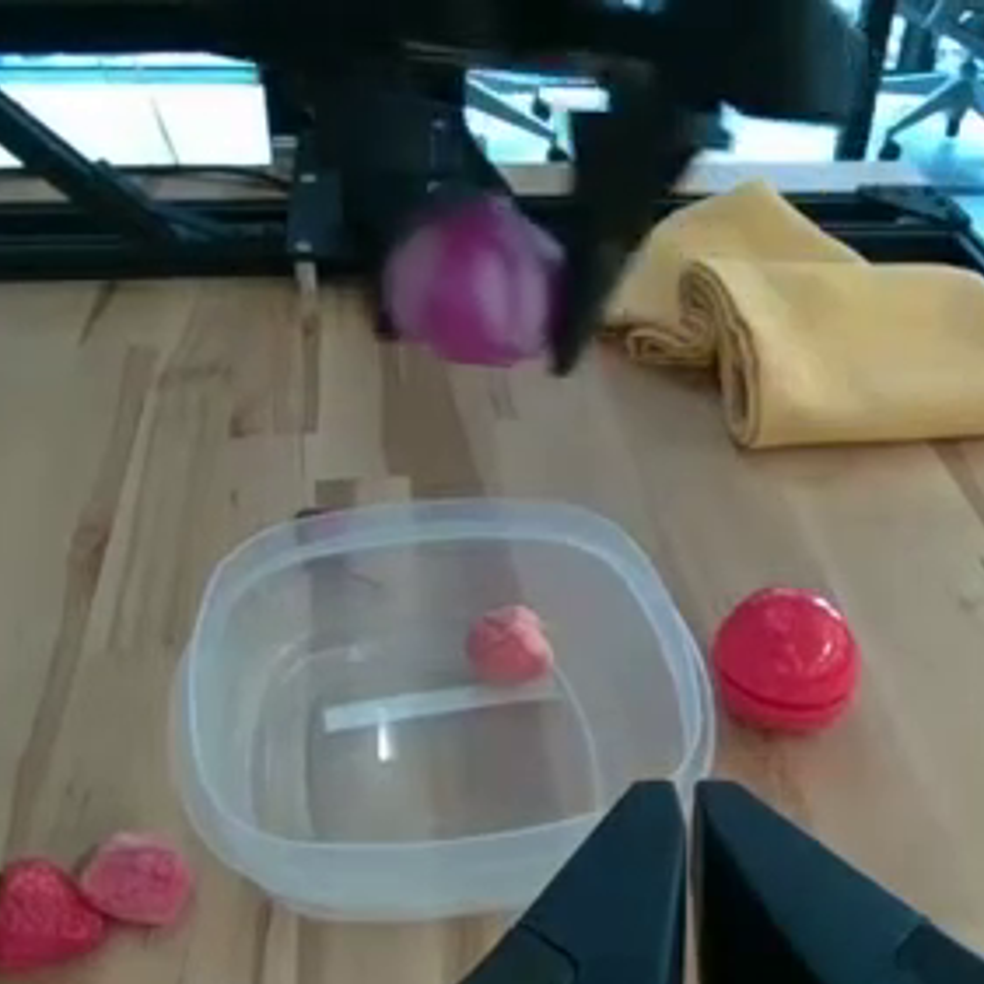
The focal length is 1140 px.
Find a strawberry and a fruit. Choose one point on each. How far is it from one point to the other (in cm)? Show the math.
Strawberry: at (12, 912), depth ≈ 33.4 cm
Fruit: at (134, 877), depth ≈ 35.4 cm
Gap in the image plane ≈ 2.9 cm
Depth gap = 35.4 - 33.4 = 2.0 cm
Distance = sqrt(gap in the image plane^2 + depth gap^2) = sqrt(2.9^2 + 2.0^2) = 3.5 cm
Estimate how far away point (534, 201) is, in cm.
74.2
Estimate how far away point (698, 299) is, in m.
0.627
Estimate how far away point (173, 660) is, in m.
0.444
